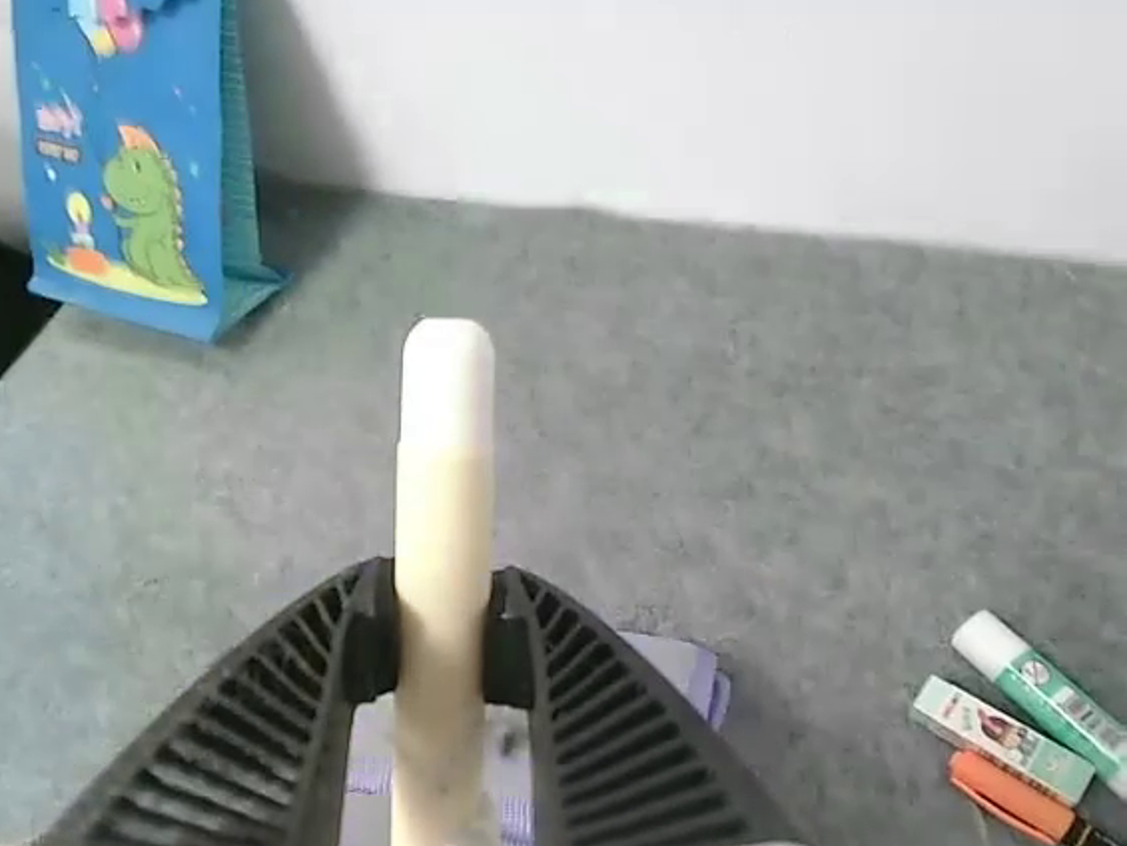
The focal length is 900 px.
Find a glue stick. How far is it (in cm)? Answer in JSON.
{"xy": [1040, 695], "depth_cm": 33.1}
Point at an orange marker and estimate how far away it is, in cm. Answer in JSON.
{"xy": [1028, 805], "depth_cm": 31.7}
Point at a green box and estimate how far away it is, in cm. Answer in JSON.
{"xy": [992, 735], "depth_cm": 32.9}
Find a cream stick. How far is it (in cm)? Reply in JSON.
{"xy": [443, 465], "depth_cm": 12.2}
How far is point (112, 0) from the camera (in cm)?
61.8
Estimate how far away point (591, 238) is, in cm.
57.7
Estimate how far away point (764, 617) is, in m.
0.396
